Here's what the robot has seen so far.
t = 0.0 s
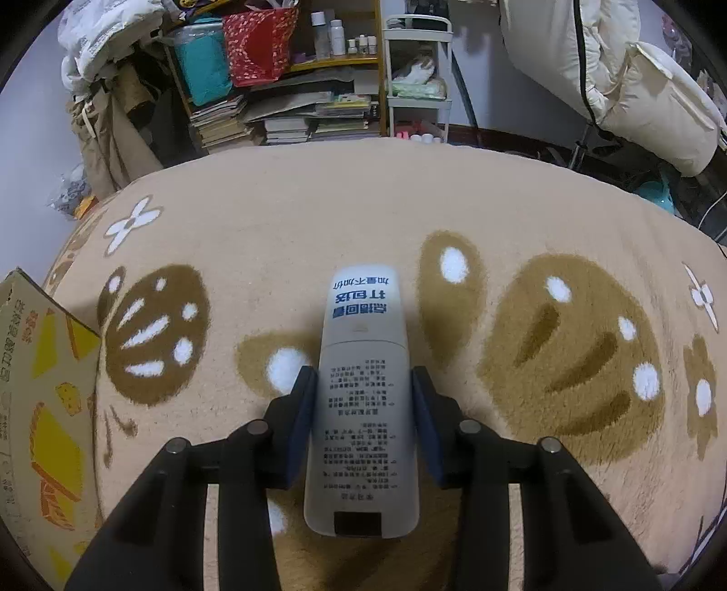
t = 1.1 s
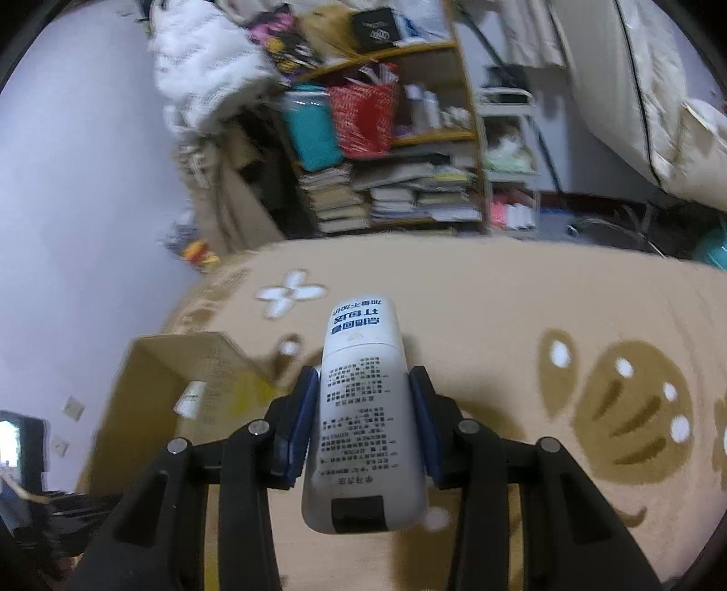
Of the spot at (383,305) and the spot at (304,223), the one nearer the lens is the spot at (383,305).
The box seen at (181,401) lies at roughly 28.9 cm from the camera.
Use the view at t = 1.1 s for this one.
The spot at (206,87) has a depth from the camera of 49.5 cm.
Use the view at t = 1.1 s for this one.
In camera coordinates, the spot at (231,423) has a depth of 19.7 cm.
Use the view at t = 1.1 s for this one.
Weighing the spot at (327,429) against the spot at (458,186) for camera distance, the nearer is the spot at (327,429).
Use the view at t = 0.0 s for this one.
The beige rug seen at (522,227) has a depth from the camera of 19.6 cm.
